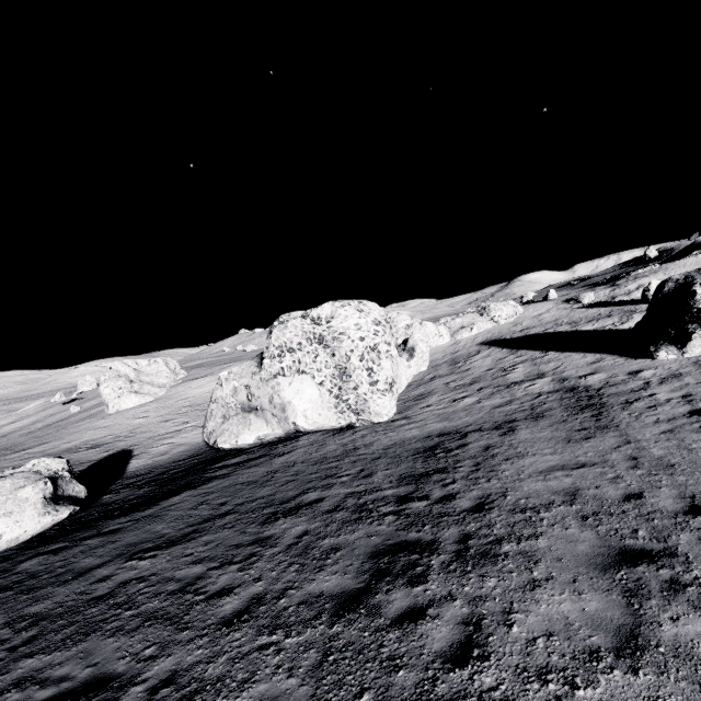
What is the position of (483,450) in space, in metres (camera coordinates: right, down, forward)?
(4.70, 3.54, 12.37)

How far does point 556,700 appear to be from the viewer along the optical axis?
4055 millimetres

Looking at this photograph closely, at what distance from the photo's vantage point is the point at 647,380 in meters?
16.1

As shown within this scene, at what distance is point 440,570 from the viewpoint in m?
6.69

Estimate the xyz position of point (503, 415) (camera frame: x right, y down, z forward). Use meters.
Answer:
(6.90, 2.94, 15.84)

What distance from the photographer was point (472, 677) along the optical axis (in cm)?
451

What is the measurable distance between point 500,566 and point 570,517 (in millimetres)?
2308

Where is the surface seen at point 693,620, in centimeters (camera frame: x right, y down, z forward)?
(462, 363, 471)

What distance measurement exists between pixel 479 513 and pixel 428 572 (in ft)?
7.84

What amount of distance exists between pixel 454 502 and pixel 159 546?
8.64 meters

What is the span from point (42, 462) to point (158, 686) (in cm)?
1589

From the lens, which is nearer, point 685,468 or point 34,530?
point 685,468

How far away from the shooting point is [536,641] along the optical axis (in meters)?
4.84

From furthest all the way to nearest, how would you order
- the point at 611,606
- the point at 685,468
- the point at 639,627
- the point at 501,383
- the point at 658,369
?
the point at 501,383
the point at 658,369
the point at 685,468
the point at 611,606
the point at 639,627

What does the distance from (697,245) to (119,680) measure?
95.0 meters

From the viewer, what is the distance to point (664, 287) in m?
19.8

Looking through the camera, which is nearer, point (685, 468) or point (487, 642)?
point (487, 642)

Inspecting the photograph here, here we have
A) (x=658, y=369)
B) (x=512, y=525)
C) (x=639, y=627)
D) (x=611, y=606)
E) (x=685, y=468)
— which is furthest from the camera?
(x=658, y=369)

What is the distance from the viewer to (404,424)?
18219 mm

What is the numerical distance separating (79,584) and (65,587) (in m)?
0.37

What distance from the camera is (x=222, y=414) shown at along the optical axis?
2281cm

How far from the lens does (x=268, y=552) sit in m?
8.63

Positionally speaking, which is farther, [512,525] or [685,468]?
[685,468]
